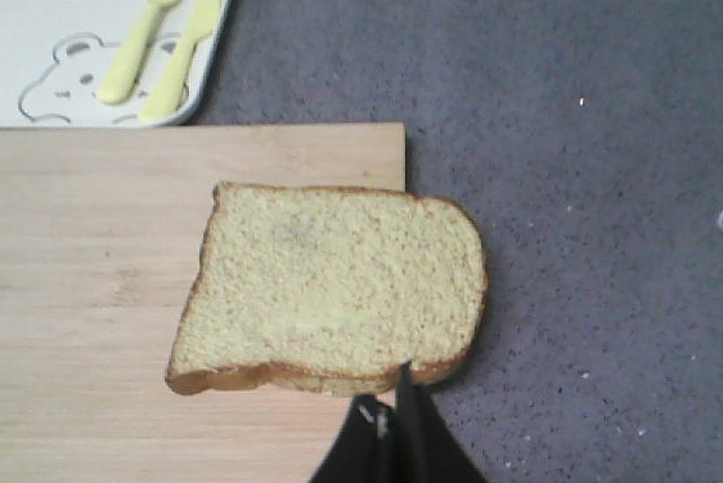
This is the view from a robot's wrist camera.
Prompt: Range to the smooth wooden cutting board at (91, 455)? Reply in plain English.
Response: About 27.9cm.

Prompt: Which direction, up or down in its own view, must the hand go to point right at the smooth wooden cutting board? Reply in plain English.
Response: Down, in its own frame.

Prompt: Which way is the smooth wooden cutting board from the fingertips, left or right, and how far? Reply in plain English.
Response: It comes to 13.0cm left.

